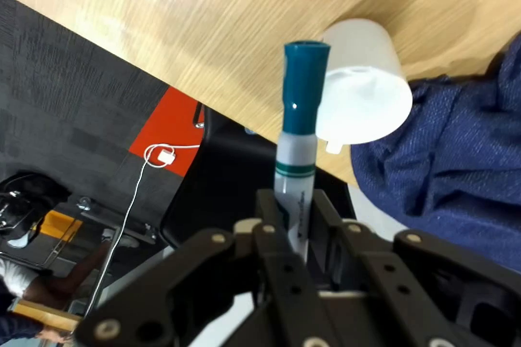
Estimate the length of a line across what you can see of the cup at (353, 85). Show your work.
True span ≈ 11.6 cm
Endpoints: (331, 26), (374, 140)
Span in pixels = √((374 − 331)² + (140 − 26)²) = 122 px
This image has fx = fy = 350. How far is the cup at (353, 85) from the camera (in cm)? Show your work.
Depth = focal length × true span ÷ span in pixels = 350 × 11.6 ÷ 122 = 33.3 cm
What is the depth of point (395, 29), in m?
0.33
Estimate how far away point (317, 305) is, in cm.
8.1
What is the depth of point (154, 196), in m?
2.21
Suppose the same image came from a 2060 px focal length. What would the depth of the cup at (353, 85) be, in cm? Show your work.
Depth = focal length × true span ÷ span in pixels = 2060 × 11.6 ÷ 122 = 195.9 cm
